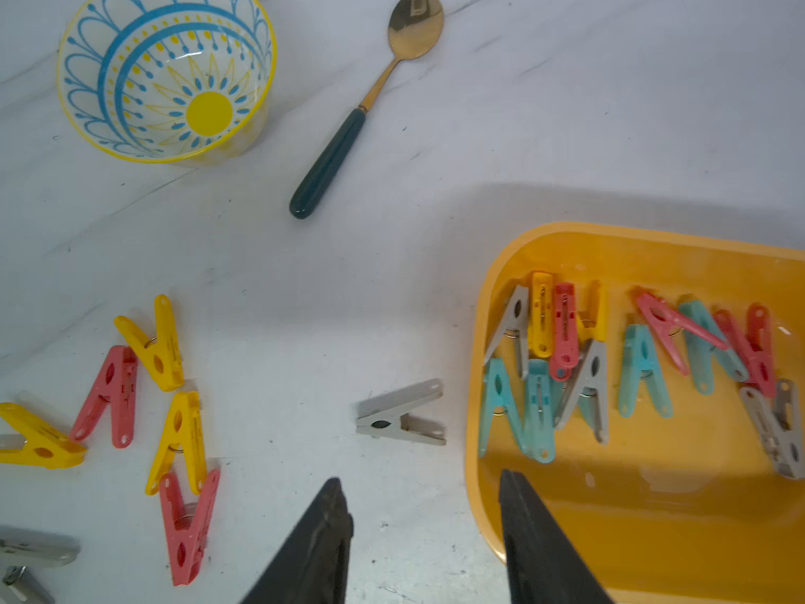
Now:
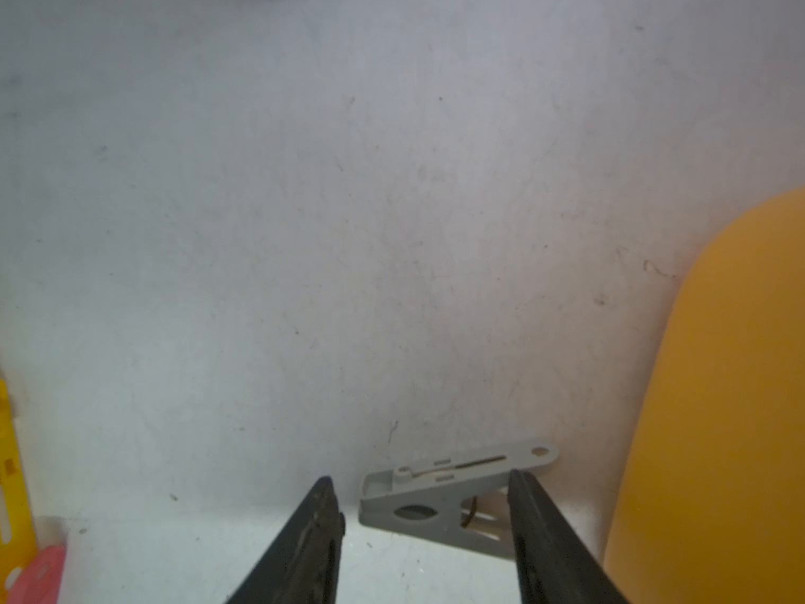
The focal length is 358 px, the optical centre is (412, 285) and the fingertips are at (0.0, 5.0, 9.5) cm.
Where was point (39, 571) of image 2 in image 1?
[211, 479]
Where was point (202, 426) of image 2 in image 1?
[283, 403]
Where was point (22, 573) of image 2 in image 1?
[205, 479]
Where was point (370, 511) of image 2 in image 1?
[361, 427]
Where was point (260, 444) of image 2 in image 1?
[310, 407]
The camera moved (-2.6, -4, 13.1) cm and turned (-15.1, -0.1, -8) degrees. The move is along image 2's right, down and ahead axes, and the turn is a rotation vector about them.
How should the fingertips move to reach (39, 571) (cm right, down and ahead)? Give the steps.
Same point in image 1: (211, 479)
Lens distortion: small
Corrected for the turn = (211, 479) rotated by (15.1, 0.1, 8) degrees = (213, 344)
Shift in y = 344 - 571 = -227 px
Pixels from centre = 344 - 285 = 59 px
Depth = (focal length * move down - pixels from centre * move ahead) / shift = (358 * (-4) - 59 * 13.1) / (-227) = (-1432 - 772.9) / (-227) = -2204.9 / (-227) = 9.7 cm
Right of the camera: about -10.2 cm
Down from the camera: about 7.3 cm
From the fingertips = (right, down, depth) - fingertips = (-10.2, 7.3, 9.7) - (0.0, 5.0, 9.5) = (-10.2, 2.3, 0.2) cm
Between the fingers? no
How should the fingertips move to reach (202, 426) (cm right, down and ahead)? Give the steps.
Same point in image 1: (283, 403)
Lens distortion: small
Corrected for the turn = (283, 403) rotated by (15.1, 0.1, 8) degrees = (281, 287)
Shift in y = 287 - 426 = -139 px
Pixels from centre = 287 - 285 = 2 px
Depth = (focal length * move down - pixels from centre * move ahead) / shift = (358 * (-4) - 2 * 13.1) / (-139) = (-1432 - 26.2) / (-139) = -1458.2 / (-139) = 10.5 cm
Right of the camera: about -6.2 cm
Down from the camera: about 3.9 cm
From the fingertips = (right, down, depth) - fingertips = (-6.2, 3.9, 10.5) - (0.0, 5.0, 9.5) = (-6.2, -1.1, 1.0) cm
Between the fingers? no
